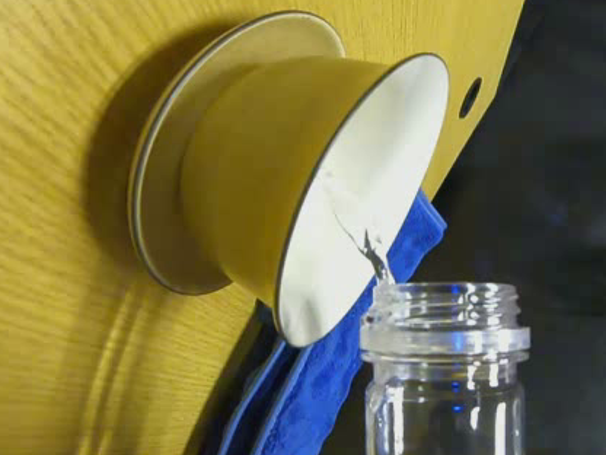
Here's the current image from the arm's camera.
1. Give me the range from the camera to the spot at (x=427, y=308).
8.6 centimeters
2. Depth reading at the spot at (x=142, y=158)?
9.6 centimeters
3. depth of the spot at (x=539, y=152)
52.5 centimeters
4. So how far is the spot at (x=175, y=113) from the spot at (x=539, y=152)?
53.8 centimeters
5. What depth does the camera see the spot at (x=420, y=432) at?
8.3 centimeters
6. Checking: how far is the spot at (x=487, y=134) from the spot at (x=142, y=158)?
55.1 centimeters
